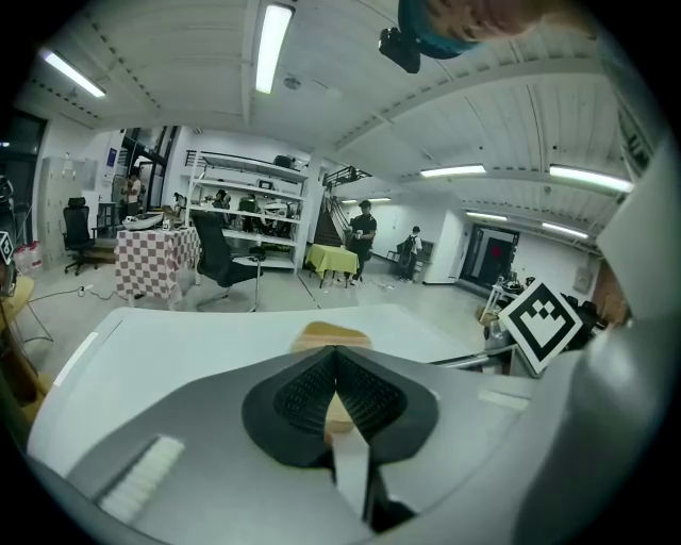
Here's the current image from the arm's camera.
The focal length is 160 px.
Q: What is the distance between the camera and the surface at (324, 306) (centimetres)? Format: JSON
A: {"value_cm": 213.8}
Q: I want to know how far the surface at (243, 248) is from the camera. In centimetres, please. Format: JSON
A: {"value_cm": 291.4}
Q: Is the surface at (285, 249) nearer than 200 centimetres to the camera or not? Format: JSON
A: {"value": false}
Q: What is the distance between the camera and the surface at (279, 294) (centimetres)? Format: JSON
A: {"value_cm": 216.9}
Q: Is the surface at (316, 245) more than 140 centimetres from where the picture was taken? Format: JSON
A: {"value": true}
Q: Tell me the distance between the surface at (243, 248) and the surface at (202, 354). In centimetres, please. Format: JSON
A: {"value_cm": 320.5}
